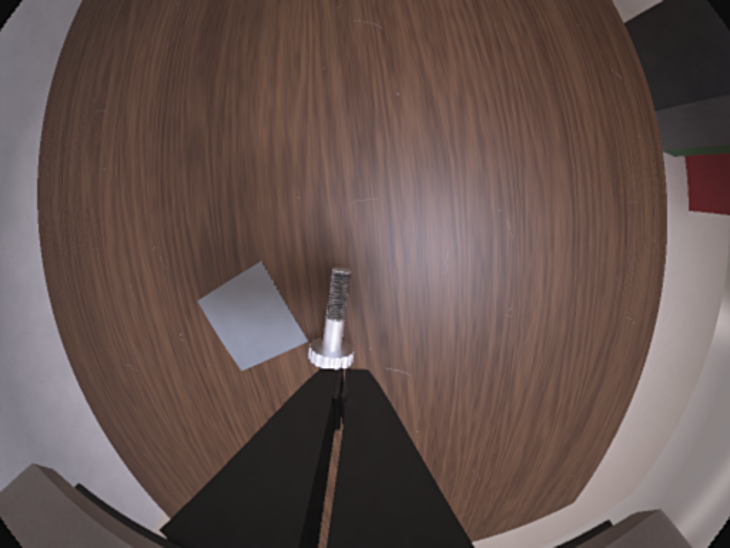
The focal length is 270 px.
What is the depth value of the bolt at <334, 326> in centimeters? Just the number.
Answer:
21.1
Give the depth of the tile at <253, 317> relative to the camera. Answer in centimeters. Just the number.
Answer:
23.5
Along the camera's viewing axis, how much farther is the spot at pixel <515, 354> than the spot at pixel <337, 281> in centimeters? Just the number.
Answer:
4.6
